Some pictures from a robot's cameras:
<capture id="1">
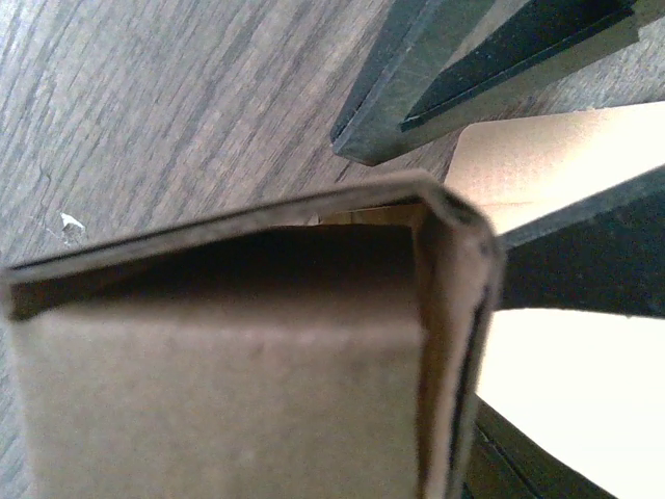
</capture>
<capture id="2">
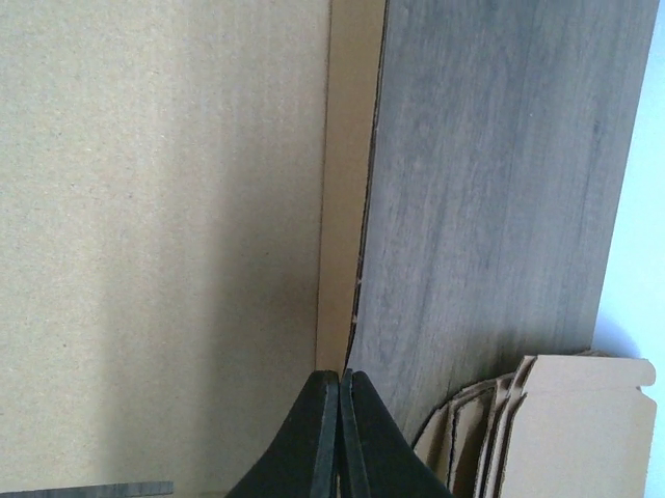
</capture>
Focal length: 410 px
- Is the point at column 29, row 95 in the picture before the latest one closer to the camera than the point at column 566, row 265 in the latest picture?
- Yes.
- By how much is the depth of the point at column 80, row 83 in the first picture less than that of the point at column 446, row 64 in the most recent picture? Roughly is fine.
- 6 cm.
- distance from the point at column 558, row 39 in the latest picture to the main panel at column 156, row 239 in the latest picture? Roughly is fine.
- About 32 cm.
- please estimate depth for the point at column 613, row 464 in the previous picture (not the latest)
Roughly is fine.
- About 15 cm.
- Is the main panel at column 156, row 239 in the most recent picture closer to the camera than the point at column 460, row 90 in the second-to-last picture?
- No.
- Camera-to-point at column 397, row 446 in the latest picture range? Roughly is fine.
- About 6 cm.
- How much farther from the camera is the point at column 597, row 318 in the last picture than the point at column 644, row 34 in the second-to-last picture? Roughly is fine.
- 33 cm.
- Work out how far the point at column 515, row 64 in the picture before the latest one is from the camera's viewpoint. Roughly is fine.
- About 8 cm.
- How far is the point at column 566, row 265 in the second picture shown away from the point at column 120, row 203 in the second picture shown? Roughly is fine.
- About 37 cm.
